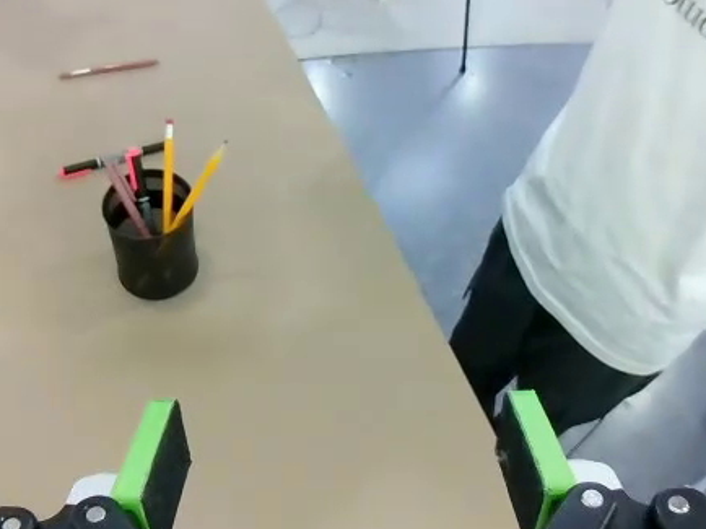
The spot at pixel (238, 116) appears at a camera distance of 72 cm.
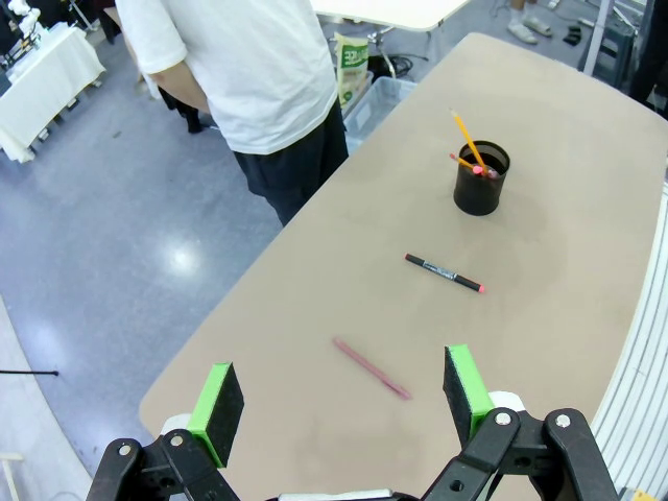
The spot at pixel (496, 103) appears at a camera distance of 73 cm.
